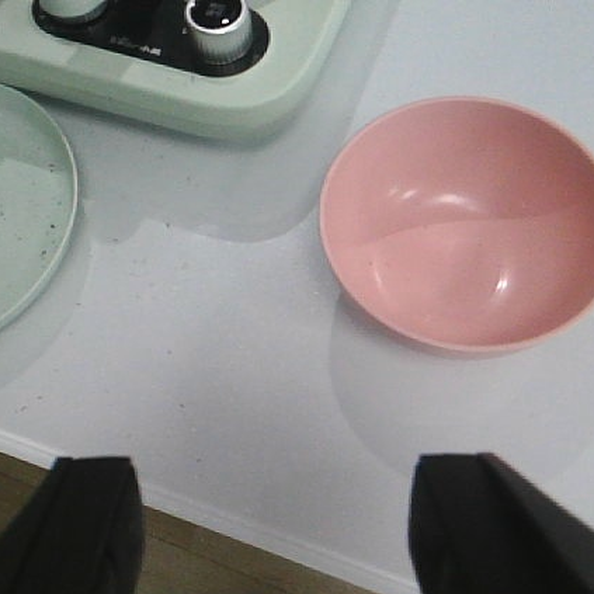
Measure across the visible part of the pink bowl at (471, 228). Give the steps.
Actual span ≈ 12.5 cm
Edges: (471, 99), (471, 351)
Apparent span = 351 − 99 = 252 px
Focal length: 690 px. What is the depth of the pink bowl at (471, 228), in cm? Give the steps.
Depth = focal length × actual span / apparent span = 690 × 12.5 / 252 = 34.2 cm
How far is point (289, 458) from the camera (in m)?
0.336
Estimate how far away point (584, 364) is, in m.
0.344
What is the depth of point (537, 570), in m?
0.083
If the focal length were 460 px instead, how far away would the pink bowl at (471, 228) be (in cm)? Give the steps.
Depth = focal length × actual span / apparent span = 460 × 12.5 / 252 = 22.8 cm
